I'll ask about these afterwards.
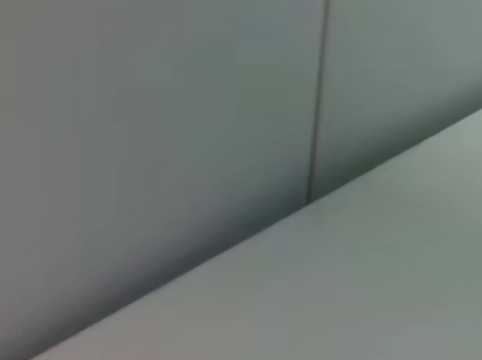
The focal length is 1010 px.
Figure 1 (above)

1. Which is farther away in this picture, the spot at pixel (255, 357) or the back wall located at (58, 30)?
the spot at pixel (255, 357)
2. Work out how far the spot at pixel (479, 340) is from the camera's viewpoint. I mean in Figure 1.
about 414 millimetres
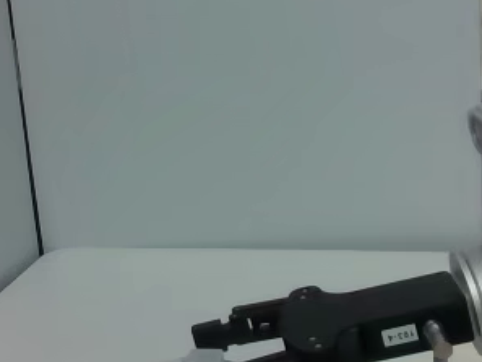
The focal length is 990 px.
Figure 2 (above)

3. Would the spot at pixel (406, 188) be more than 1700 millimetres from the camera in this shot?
no
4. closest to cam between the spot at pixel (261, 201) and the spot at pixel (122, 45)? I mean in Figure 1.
the spot at pixel (122, 45)
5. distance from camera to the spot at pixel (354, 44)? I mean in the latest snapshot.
about 824 millimetres
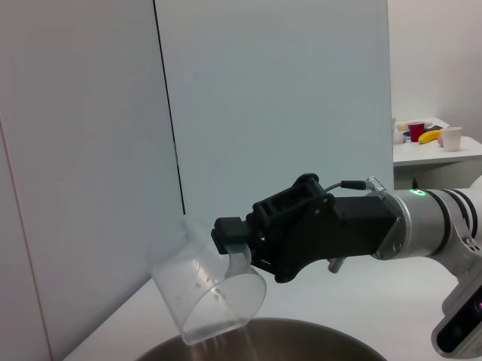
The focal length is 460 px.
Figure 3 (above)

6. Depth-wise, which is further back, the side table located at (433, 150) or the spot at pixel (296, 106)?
the side table located at (433, 150)
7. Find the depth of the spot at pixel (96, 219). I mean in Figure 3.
about 642 millimetres
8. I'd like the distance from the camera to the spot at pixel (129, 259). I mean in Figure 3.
about 718 millimetres
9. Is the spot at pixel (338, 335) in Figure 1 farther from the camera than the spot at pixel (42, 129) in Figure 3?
no
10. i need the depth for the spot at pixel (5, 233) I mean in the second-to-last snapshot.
about 855 millimetres
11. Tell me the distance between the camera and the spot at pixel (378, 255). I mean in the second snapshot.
about 853 millimetres
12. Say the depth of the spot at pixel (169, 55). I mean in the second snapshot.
about 853 millimetres
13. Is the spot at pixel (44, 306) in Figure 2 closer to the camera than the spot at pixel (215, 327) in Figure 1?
no
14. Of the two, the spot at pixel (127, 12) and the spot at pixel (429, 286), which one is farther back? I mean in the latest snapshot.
the spot at pixel (127, 12)
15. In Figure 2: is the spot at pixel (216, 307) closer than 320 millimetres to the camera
no
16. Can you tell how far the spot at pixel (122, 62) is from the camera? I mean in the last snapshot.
about 714 millimetres
